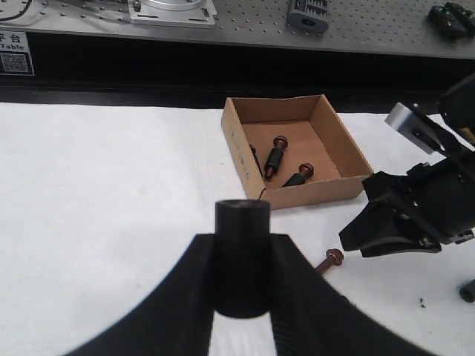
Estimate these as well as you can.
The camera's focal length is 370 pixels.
Grasp planning: width of the box? Roughly is fine. Answer in a sentence.
Answer: Side to side, the width of the box is about 157 mm.
What's the z-distance of the upright black sleeve from the camera? Roughly is fine. Answer in a sentence.
Answer: The z-distance from the camera to the upright black sleeve is 107 mm.
Work out how far the box is from the camera's viewpoint. Roughly is fine. Answer in a sentence.
Answer: The distance from the camera to the box is 428 mm.
